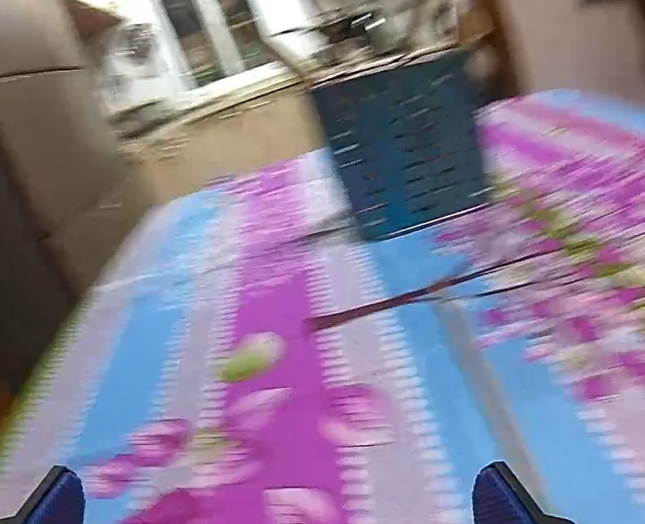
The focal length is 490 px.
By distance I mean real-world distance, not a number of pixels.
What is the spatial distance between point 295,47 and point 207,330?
3503 millimetres

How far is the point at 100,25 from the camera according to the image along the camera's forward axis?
9.291ft

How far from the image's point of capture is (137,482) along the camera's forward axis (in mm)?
241

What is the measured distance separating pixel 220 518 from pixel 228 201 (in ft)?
1.808

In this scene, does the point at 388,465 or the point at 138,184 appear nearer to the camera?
the point at 388,465

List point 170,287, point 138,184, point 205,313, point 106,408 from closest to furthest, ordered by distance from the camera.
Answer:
point 106,408 → point 205,313 → point 170,287 → point 138,184

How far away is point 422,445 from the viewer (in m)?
0.214

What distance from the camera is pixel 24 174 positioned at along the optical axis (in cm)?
80.6

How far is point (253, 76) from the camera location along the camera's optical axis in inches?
134.98

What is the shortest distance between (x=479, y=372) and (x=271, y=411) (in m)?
0.118

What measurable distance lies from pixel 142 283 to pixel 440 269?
0.330 metres

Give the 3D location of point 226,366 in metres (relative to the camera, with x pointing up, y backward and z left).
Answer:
(-0.071, -0.323, 0.065)

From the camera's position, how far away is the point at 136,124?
286.4 cm

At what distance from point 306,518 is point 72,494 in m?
0.129

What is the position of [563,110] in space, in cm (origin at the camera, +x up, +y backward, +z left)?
(24.5, -67.7, -37.7)

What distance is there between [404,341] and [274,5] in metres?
3.648

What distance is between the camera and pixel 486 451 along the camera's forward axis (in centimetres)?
19.8

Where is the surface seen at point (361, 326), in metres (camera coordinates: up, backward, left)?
(-0.042, -0.317, -0.026)

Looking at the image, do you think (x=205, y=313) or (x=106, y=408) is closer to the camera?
(x=106, y=408)

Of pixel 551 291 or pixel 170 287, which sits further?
pixel 170 287

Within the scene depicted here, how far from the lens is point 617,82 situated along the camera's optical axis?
1.583 metres

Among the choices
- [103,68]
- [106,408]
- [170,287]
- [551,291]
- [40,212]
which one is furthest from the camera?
[103,68]

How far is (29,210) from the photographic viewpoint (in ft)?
2.717
